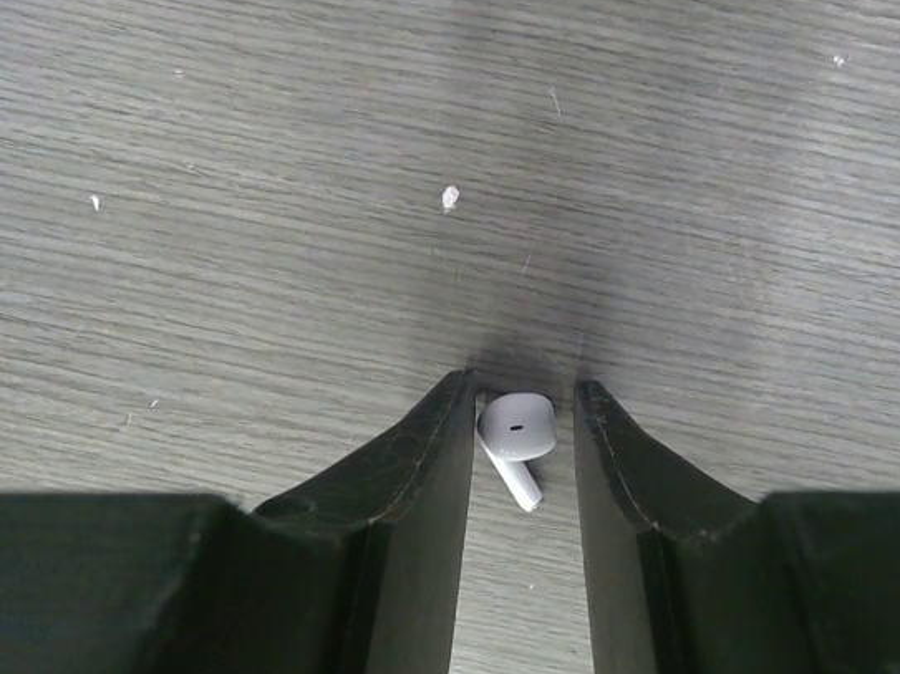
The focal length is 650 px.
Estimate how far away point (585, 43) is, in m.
0.13
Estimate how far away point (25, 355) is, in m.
0.16
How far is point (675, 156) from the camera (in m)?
0.13
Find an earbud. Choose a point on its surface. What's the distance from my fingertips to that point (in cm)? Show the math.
Where the fingertips would meet: at (520, 398), depth ≈ 14.9 cm
Earbud: at (517, 424), depth ≈ 14.5 cm
Forward = object depth - fingertip depth = 14.5 - 14.9 = -0.4 cm
Right of the fingertips ≈ -0.1 cm
Down from the fingertips ≈ 0.5 cm
Distance = sqrt(forward^2 + right^2 + down^2) = sqrt((-0.4)^2 + (-0.1)^2 + 0.5^2) = 0.6 cm
